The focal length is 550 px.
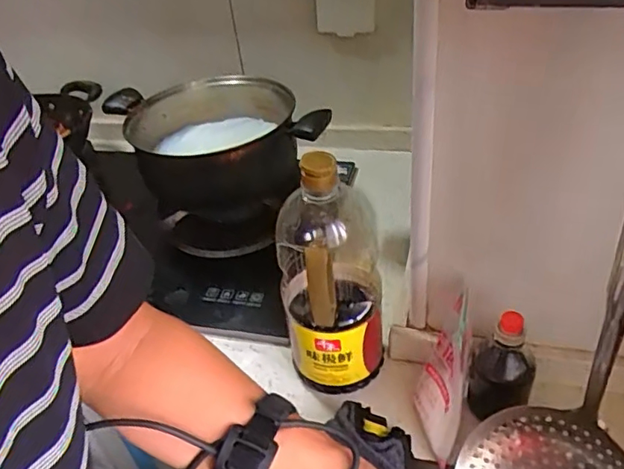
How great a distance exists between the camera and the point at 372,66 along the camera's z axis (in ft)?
3.20

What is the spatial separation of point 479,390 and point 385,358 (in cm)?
11.9

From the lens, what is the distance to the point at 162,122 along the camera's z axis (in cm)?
86.8

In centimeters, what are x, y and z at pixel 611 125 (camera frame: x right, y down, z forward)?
(25.7, -9.4, 47.0)

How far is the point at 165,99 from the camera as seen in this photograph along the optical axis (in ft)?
2.80

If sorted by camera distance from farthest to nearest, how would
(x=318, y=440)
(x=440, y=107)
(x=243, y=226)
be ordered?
(x=243, y=226), (x=440, y=107), (x=318, y=440)

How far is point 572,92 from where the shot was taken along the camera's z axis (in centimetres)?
45.6

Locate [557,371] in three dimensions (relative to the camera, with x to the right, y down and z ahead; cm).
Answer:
(27.5, 15.3, 61.3)

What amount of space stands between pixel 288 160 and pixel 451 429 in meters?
0.42

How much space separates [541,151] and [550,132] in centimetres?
2.4

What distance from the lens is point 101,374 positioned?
38.5 cm

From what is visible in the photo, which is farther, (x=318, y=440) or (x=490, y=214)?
(x=490, y=214)

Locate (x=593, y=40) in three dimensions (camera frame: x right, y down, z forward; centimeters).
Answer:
(20.6, -14.2, 40.1)

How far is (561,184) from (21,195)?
0.48m

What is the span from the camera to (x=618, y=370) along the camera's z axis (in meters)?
0.59

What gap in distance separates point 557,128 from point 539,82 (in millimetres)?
56

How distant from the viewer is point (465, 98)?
1.652ft

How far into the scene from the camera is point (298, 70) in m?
1.01

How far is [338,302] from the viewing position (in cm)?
56.5

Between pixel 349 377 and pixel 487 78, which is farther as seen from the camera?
pixel 349 377

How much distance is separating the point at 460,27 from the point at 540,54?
0.07 m

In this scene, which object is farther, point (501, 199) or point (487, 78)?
point (501, 199)

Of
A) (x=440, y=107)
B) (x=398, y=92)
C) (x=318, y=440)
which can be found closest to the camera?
(x=318, y=440)
